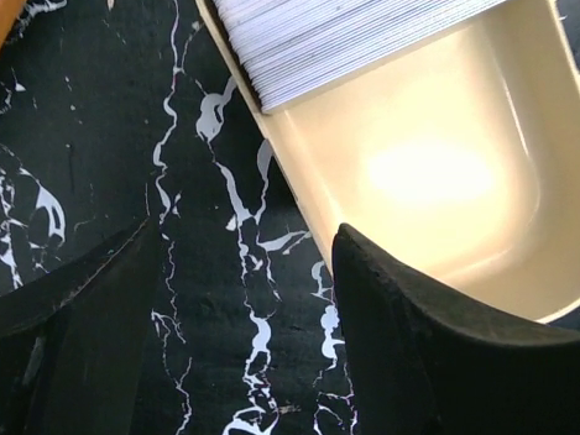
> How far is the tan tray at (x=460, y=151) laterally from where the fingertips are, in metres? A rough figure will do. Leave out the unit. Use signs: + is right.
0.09
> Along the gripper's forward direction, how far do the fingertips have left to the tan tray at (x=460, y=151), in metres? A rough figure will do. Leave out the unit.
0.05
